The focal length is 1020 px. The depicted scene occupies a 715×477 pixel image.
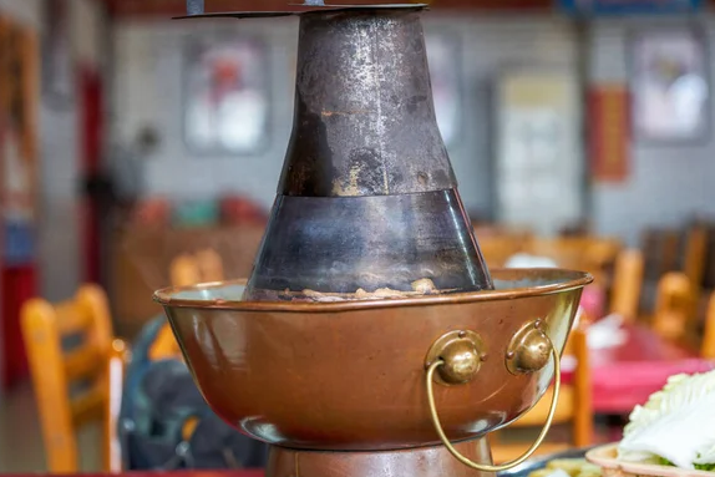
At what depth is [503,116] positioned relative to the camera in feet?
34.7

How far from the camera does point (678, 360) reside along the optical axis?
249 cm

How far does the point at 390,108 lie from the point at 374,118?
0.02m

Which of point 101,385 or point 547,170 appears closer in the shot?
point 101,385

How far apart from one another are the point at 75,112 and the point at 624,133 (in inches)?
221

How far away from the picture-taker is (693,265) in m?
6.83

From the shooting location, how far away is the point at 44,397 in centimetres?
235

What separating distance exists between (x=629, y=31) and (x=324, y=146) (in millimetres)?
10532

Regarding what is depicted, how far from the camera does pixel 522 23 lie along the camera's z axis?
11206mm

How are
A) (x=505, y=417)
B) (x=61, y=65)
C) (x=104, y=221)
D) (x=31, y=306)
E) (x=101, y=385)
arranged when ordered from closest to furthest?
(x=505, y=417)
(x=31, y=306)
(x=101, y=385)
(x=61, y=65)
(x=104, y=221)

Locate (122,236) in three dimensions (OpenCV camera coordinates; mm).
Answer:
(-2070, -22, 9021)

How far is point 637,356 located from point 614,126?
8.59 m

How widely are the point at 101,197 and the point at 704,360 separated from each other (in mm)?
8004

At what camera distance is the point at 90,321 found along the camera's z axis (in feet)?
8.94

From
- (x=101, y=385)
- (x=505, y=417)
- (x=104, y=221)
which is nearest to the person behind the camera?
(x=505, y=417)

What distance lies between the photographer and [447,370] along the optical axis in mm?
790

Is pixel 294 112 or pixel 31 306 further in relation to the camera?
pixel 31 306

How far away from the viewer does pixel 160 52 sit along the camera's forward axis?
11.1 meters

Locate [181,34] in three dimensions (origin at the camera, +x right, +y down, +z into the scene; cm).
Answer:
(-192, -223, 1115)

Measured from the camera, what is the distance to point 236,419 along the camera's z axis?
876 millimetres

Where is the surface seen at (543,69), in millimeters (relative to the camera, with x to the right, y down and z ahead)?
(2021, -1839, 11106)

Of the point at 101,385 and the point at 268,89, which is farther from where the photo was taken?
the point at 268,89

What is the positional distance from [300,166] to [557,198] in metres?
10.2
